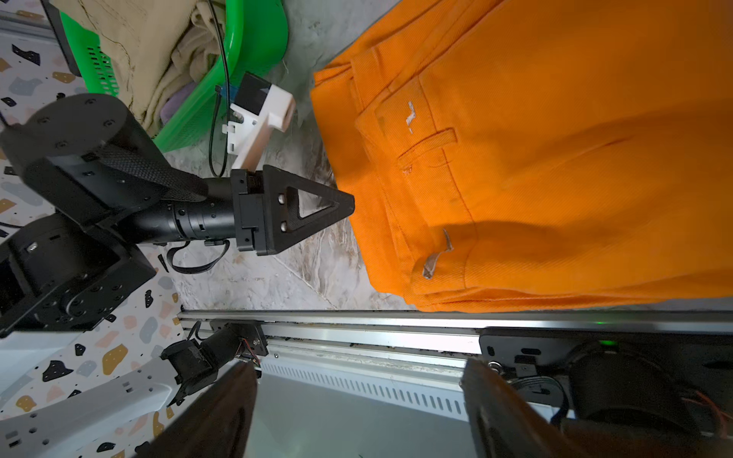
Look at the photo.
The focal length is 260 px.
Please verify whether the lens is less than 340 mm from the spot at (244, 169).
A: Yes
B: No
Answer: A
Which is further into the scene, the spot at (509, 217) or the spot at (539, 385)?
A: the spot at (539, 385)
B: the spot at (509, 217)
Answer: A
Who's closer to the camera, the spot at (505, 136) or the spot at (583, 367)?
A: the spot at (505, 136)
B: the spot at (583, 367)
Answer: A
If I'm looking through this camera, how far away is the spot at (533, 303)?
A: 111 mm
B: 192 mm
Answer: B
